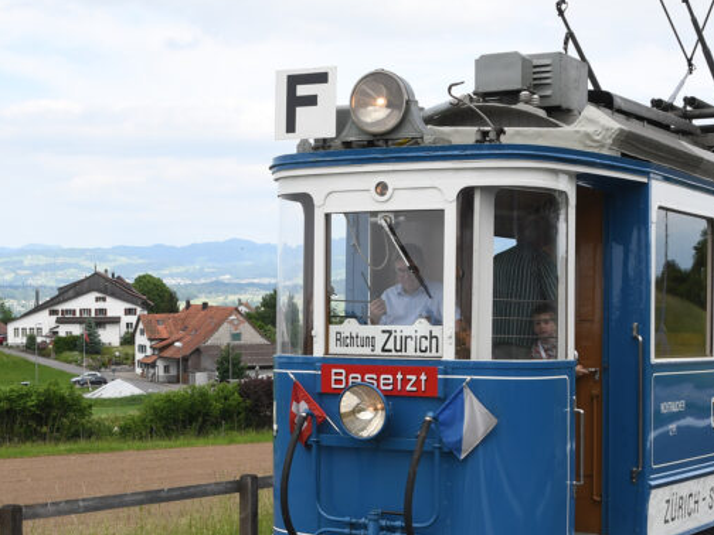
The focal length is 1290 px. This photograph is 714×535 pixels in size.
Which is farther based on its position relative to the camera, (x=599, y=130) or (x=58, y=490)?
(x=58, y=490)

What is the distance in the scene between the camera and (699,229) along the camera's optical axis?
8.46m

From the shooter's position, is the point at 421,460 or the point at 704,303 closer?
the point at 421,460

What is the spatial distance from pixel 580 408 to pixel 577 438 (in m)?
0.33

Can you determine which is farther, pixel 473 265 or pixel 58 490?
pixel 58 490

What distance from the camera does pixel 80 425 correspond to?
37.9 metres

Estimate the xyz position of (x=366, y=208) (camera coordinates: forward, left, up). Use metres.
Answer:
(7.20, -0.05, 0.33)

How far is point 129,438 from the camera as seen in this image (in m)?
38.6

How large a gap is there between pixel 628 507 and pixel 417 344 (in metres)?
1.75

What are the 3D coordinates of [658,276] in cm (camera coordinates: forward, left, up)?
(780, -179, -6)

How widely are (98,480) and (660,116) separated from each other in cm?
1966

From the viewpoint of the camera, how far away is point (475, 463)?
6762 millimetres

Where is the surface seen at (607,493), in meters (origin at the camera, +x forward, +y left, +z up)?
(7.73, -1.48, -1.34)

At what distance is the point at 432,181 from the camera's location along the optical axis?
6995mm

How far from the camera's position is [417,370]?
685 cm

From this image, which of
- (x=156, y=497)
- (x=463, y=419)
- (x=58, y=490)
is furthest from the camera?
(x=58, y=490)

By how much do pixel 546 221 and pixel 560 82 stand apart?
103cm

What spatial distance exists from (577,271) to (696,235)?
1.01 metres

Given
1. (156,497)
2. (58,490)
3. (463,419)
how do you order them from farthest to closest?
(58,490)
(156,497)
(463,419)

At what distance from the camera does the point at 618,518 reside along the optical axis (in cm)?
767

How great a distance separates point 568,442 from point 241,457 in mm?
24749

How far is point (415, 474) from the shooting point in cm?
666

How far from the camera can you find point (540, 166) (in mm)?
7052
